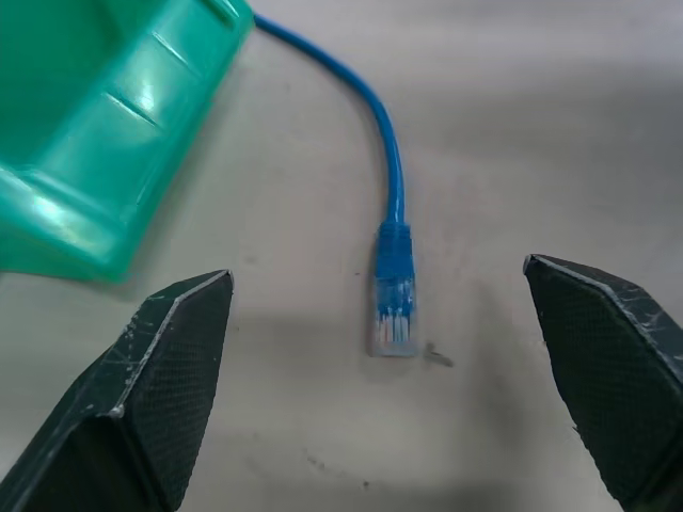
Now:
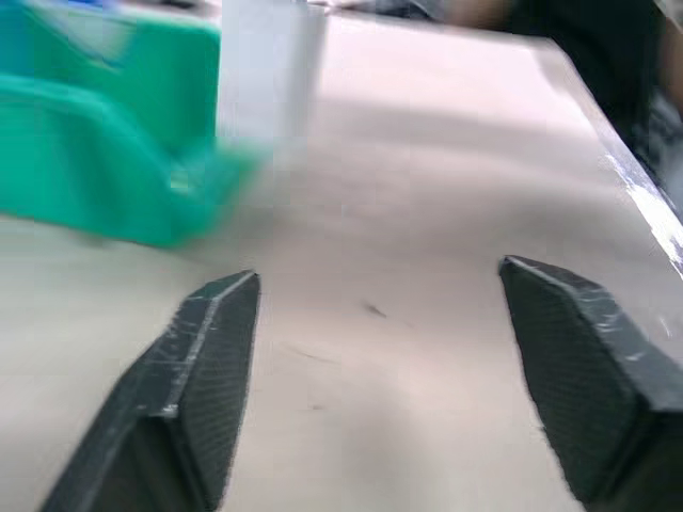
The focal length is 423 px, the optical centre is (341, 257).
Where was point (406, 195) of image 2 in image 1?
[452, 109]
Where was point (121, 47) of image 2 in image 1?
out of view
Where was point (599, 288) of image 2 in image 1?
on the gripper
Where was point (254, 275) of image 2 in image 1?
on the gripper
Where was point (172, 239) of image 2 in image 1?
[81, 272]
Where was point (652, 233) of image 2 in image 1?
out of view
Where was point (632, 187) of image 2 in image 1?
out of view
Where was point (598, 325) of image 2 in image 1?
on the gripper
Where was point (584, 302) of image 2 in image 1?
on the gripper
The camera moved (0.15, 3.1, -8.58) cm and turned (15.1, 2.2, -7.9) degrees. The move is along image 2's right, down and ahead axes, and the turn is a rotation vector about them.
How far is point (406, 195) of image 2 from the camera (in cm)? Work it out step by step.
Same point in image 1: (452, 109)
Lens distortion: small
With the camera's turn undone = (452, 109) rotated by (-15.1, -2.2, 7.9) degrees = (440, 241)
Disparity in y = 241 - 195 = 46 px
Pixels from centre = 241 - 257 = -16 px
Depth = (focal length * move down - pixels from centre * move ahead) / disparity = (423 * 3.1 - (-16) * (-8.58)) / 46 = (1311.3 - 137.28) / 46 = 1174.02 / 46 = 25.5 cm
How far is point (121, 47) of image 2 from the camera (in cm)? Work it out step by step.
Same point in image 1: out of view, so can't triangulate
Depth: about 24.4 cm
